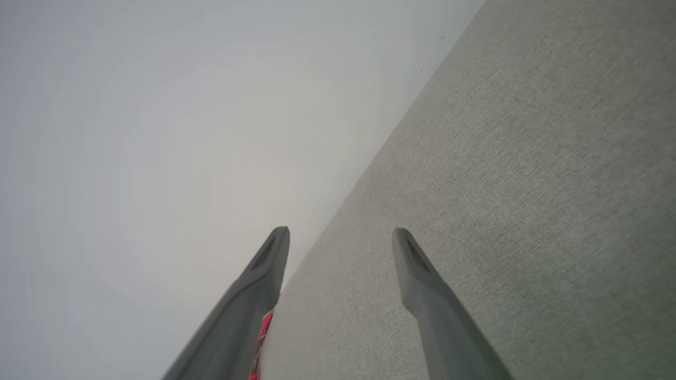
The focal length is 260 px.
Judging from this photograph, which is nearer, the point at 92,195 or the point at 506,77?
the point at 506,77

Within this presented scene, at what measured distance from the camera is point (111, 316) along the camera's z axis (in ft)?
2.907

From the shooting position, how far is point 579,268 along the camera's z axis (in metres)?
0.118

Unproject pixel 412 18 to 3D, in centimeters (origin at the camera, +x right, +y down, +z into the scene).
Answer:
(13.5, -30.4, 45.8)

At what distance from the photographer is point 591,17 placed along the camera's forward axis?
157mm

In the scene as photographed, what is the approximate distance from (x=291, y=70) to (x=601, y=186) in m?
0.493

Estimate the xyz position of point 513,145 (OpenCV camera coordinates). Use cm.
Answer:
(11.9, -2.9, 17.4)

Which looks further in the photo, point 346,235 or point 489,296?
point 346,235

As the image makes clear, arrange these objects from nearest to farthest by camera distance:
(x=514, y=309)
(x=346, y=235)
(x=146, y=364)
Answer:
(x=514, y=309) < (x=346, y=235) < (x=146, y=364)

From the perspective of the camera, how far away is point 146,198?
0.652 meters

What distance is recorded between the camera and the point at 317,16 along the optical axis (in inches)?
17.85

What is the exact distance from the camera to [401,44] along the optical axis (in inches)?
18.87

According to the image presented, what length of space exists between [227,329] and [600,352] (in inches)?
5.72

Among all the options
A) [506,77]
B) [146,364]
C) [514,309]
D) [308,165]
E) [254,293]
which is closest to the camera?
[254,293]

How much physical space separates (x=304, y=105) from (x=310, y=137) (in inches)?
2.80

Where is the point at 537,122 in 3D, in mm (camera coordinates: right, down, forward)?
(129, -43, 164)

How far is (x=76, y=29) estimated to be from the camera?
1.467ft

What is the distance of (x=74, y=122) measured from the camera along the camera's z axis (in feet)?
1.767

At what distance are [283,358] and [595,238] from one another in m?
0.434

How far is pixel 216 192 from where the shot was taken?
0.648 m

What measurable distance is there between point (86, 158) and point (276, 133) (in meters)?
0.453

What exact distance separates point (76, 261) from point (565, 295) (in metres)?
1.113

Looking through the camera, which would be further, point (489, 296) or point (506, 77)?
point (506, 77)
